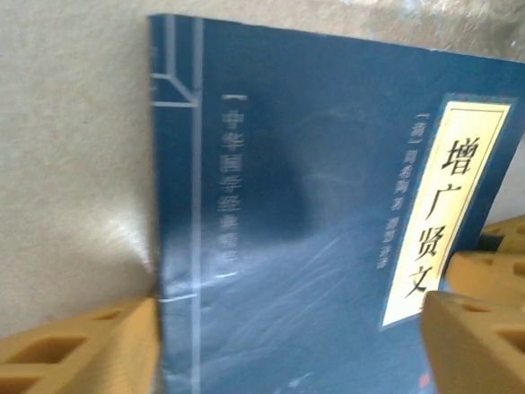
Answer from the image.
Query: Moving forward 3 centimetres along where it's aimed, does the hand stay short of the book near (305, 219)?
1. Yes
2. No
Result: 2.
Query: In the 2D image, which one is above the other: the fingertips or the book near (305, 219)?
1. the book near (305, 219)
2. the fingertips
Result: 1.
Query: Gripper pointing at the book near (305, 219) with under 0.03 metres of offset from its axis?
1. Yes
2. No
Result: 1.
